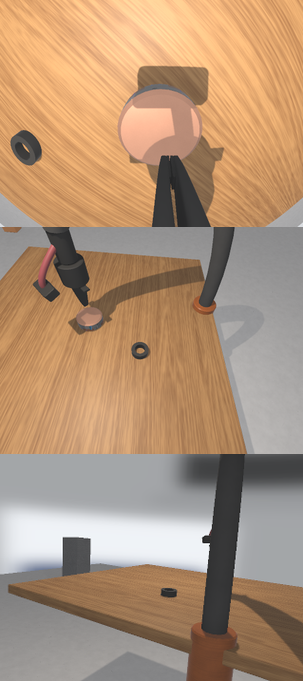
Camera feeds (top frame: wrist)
[request] Which of the can located at (159, 124) or pixel (106, 142) is the shorter distance from the camera? Use a full sentence.
[reply] Of the can located at (159, 124) and pixel (106, 142), the camera is closer to the can located at (159, 124).
[request] Which of pixel (111, 165) or pixel (265, 64) is the shorter distance from the camera? Use a full sentence.
[reply] Of pixel (111, 165) and pixel (265, 64), the camera is closer to pixel (265, 64).
[request] Which of pixel (241, 17) or pixel (244, 151) is the shorter distance from the camera? Use a full sentence.
[reply] Of pixel (241, 17) and pixel (244, 151), the camera is closer to pixel (241, 17).
